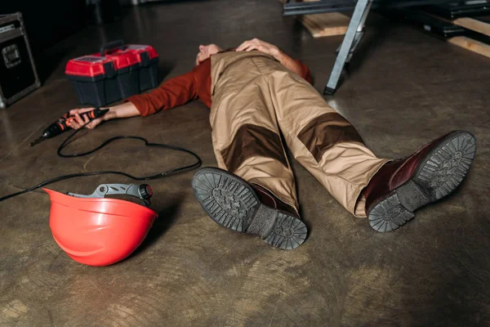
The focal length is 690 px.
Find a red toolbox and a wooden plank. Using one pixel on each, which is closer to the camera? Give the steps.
Red toolbox: at (113, 73), depth ≈ 266.6 cm
Wooden plank: at (326, 24), depth ≈ 374.2 cm
Depths: 266.6 < 374.2
Closer to the camera: red toolbox
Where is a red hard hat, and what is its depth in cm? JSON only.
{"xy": [100, 223], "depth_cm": 161.6}
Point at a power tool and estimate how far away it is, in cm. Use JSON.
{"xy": [66, 123], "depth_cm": 244.4}
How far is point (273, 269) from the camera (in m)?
1.688
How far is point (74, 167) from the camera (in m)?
2.214
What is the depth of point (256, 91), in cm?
206.0
